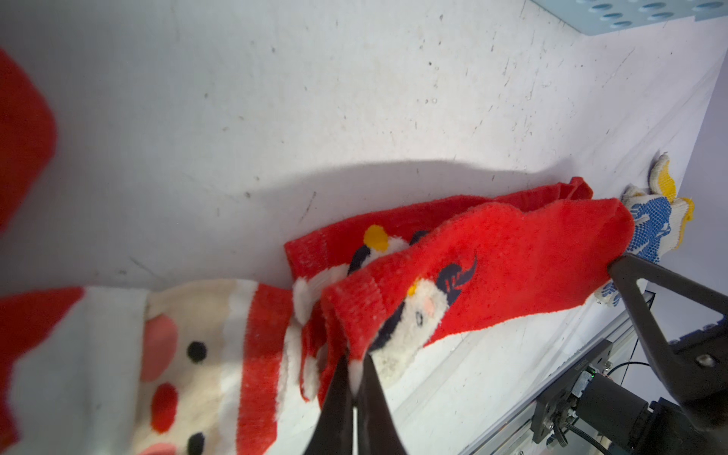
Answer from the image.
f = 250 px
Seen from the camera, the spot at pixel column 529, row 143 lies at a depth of 6.5 in.
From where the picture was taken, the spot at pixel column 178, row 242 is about 3.2 in away.
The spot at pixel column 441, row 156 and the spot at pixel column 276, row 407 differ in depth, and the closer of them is the spot at pixel column 276, row 407.
